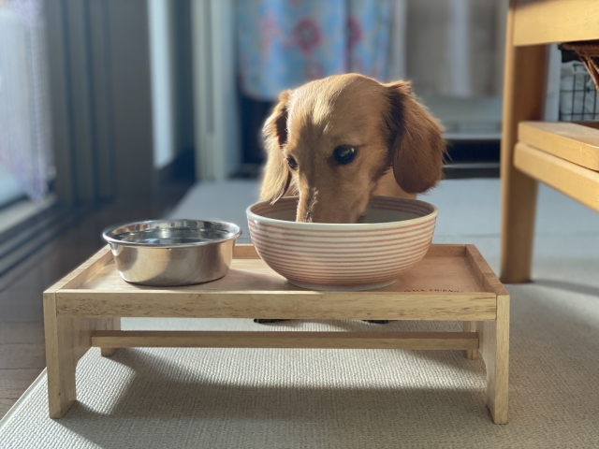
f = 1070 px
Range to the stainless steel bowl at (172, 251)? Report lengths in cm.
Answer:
About 98.3 centimetres.
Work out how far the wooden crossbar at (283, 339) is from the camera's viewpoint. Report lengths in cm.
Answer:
About 101.0 centimetres.
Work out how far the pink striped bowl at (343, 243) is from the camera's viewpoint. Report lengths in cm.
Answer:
About 95.4 centimetres.
